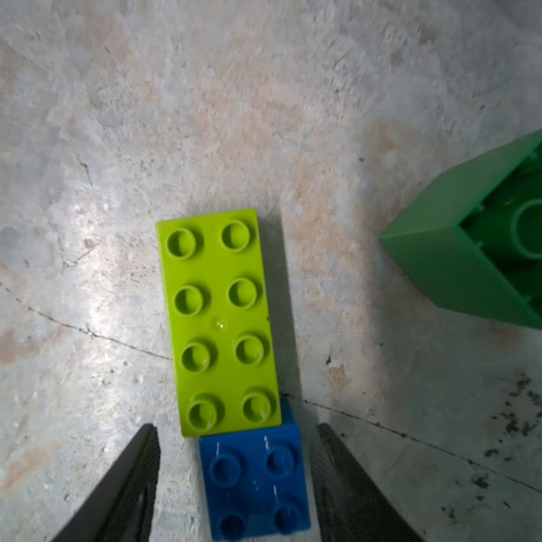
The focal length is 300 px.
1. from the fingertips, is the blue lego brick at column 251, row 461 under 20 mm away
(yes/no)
Yes.
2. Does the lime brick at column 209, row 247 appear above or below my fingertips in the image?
Above.
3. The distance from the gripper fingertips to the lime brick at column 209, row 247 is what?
5.7 cm.
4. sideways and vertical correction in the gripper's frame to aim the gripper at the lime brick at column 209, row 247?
Left by 0.7 cm, then up by 5.1 cm.
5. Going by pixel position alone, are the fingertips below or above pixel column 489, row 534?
Above.
